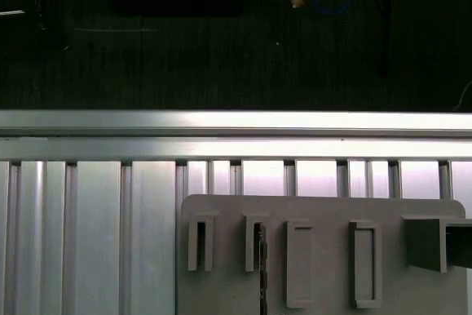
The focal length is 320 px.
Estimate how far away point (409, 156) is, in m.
0.243
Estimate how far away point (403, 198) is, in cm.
23.5
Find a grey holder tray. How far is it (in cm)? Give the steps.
Position in the image: (368, 287)
Edge pixels: (176, 285), (465, 296)
Size in pixels = √((465 − 176)² + (296 − 285)²) = 289 px
Actual size ≈ 20.8 cm
Distance from the camera = focal length × actual size ÷ size in pixels = 320 × 20.8 ÷ 289 = 23.0 cm
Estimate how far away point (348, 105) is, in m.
1.075
